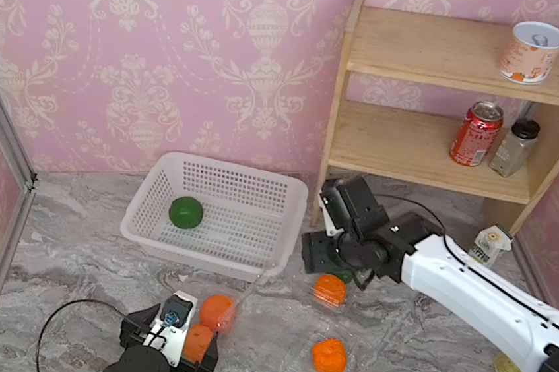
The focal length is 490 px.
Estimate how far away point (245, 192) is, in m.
1.129
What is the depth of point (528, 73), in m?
0.746
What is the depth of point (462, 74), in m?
0.774
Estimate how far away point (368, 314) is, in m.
0.988
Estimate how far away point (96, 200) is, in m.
1.184
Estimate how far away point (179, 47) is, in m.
0.995
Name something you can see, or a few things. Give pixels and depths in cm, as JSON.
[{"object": "wooden two-tier shelf", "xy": [462, 58], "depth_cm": 80.2}, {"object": "glass jar black lid", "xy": [511, 160], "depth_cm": 89.8}, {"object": "white orange paper cup", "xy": [530, 57], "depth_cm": 72.4}, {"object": "red soda can", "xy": [474, 137], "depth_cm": 88.5}]
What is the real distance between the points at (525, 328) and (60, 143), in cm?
104.8
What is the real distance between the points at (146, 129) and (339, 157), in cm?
46.6
